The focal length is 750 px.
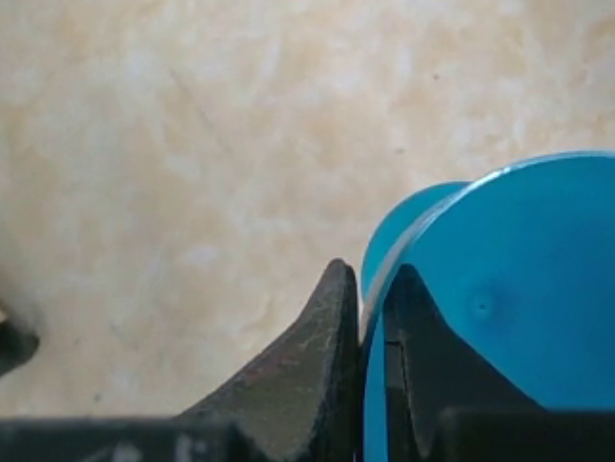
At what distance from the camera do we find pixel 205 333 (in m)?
0.469

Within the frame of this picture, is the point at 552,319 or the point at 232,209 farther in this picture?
the point at 232,209

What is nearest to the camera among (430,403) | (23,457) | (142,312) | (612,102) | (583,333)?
(23,457)

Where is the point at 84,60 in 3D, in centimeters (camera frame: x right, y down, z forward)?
(-14.1, -11.0, 49.1)

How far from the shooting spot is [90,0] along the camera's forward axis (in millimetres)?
492

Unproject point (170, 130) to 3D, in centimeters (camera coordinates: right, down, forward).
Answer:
(-8.5, -6.4, 48.0)

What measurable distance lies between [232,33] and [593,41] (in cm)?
22.8

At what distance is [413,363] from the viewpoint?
0.307 ft

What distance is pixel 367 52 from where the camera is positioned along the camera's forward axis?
463 mm

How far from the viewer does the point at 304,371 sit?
0.092 metres

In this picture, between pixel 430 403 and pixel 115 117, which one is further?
pixel 115 117

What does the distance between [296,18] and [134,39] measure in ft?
0.345

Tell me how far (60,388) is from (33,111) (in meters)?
0.173

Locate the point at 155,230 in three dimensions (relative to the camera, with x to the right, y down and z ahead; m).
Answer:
(-0.092, -0.001, 0.478)

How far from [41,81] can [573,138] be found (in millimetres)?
339

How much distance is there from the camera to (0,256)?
49.2 cm

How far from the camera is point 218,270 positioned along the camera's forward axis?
47.0 centimetres

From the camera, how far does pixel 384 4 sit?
0.463m

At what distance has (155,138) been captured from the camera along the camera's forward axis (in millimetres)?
481

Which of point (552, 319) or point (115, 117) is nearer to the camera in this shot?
point (552, 319)

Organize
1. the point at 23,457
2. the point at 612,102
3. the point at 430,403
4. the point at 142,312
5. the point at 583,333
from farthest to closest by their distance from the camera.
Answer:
1. the point at 142,312
2. the point at 612,102
3. the point at 583,333
4. the point at 430,403
5. the point at 23,457

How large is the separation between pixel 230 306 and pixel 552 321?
312 mm

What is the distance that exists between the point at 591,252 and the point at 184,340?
1.127 ft
